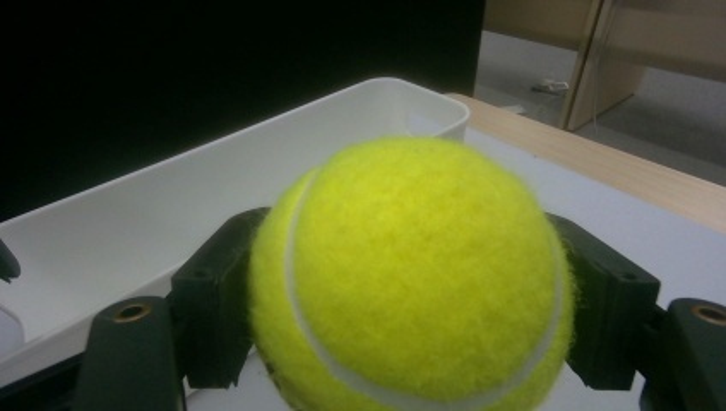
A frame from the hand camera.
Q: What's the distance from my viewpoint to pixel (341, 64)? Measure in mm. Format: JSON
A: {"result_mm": 1210}
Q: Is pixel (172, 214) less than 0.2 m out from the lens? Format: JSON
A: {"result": false}
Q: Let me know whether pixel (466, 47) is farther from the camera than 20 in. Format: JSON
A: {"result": true}
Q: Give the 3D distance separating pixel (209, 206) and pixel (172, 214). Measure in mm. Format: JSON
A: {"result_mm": 24}
